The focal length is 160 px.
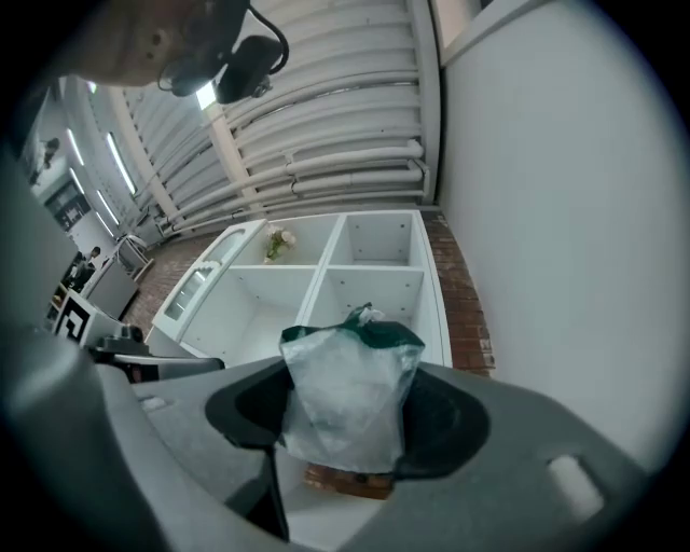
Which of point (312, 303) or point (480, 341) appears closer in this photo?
point (312, 303)

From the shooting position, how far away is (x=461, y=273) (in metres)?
0.76

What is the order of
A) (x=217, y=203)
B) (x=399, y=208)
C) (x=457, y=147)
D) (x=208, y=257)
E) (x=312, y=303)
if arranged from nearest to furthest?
1. (x=312, y=303)
2. (x=208, y=257)
3. (x=457, y=147)
4. (x=399, y=208)
5. (x=217, y=203)

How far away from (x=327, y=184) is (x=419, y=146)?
29.98 inches

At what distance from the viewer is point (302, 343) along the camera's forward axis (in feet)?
0.24

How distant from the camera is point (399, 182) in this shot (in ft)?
3.64

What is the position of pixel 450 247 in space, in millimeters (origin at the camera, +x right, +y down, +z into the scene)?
(648, -168, 907)

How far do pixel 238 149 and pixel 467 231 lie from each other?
235.3 centimetres

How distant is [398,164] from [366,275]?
1.34 metres

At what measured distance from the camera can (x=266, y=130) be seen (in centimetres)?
124.0

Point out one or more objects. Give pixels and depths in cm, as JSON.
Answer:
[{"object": "white shelf", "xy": [323, 268], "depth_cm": 45.7}]

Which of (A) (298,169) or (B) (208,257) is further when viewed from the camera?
(A) (298,169)

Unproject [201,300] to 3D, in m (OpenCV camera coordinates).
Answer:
(-0.511, 0.091, 0.460)

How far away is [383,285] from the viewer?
0.46 m

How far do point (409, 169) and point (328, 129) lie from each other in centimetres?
84.5

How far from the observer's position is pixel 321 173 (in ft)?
4.24

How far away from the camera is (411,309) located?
0.53 meters

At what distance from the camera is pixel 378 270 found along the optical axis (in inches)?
16.57
